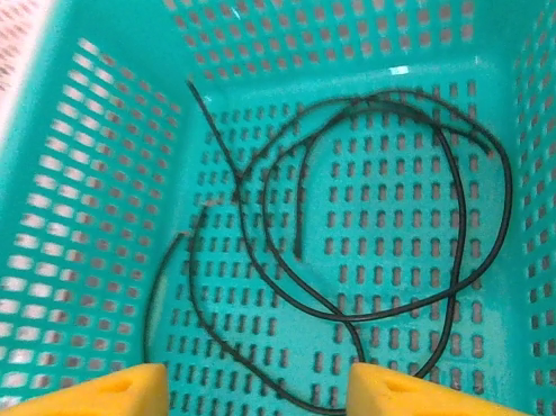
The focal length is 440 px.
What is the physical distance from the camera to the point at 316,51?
10.50 inches

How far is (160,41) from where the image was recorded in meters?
0.28

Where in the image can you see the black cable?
(353, 318)

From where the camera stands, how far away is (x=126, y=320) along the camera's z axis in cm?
24.9

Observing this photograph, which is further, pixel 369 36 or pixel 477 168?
pixel 369 36

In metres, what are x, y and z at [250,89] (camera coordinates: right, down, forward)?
(-0.019, -0.080, 0.298)

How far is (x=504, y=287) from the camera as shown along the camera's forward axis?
20.0 centimetres

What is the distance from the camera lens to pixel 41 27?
241 millimetres

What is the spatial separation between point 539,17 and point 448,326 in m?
0.14

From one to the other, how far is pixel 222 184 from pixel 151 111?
0.07 metres

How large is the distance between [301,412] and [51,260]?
0.477 feet

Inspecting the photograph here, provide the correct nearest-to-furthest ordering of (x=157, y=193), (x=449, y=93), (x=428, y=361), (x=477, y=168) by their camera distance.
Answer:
(x=428, y=361), (x=477, y=168), (x=449, y=93), (x=157, y=193)

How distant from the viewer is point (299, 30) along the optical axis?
25.8 centimetres

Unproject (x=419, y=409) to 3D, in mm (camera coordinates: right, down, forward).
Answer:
(23, 32, 71)

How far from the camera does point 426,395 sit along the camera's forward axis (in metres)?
0.07

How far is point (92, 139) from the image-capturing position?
242 mm

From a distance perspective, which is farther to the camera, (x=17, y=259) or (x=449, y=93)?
(x=449, y=93)

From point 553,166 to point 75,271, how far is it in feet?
0.74
